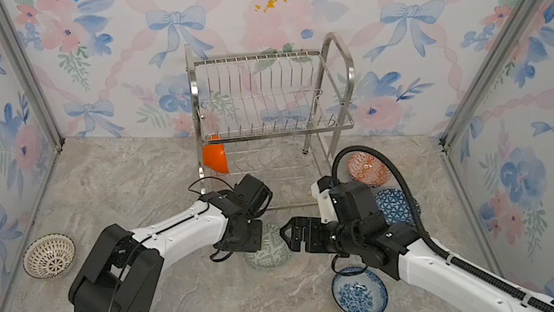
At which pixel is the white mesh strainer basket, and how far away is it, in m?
(48, 255), 0.967 m
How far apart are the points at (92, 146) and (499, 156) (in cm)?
110.8
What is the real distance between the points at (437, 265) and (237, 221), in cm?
30.6
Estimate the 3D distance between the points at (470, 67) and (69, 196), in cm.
110.6
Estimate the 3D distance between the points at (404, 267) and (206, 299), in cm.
47.3
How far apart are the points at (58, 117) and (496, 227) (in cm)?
123.1
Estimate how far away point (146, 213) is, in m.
1.061
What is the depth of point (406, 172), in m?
1.149
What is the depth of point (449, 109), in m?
1.177
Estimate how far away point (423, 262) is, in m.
0.560
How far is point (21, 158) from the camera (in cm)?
107.9
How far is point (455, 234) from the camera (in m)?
1.025
